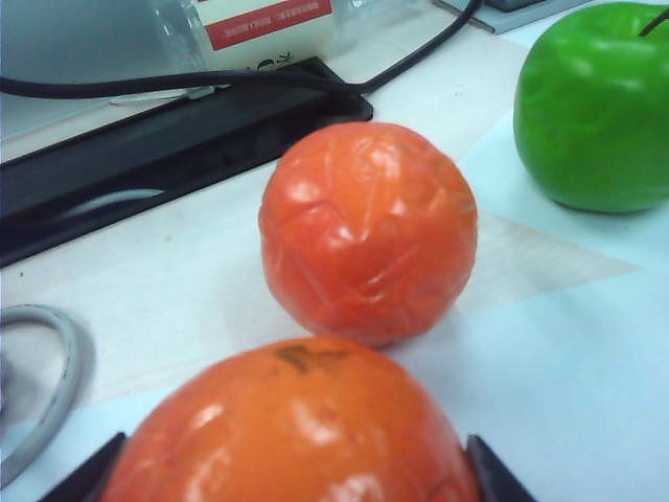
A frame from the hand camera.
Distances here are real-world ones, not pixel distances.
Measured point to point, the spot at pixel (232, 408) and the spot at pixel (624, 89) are 0.154 metres apart.
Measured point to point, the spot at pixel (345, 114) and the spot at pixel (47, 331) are 0.193 metres apart.
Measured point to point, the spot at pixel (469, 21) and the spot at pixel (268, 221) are 0.283 metres apart.
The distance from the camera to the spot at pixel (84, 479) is 0.079 metres.
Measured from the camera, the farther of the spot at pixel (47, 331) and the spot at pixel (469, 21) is the spot at pixel (469, 21).
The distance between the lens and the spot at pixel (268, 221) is 0.144 metres.
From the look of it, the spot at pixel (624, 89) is 0.154 metres from the camera.
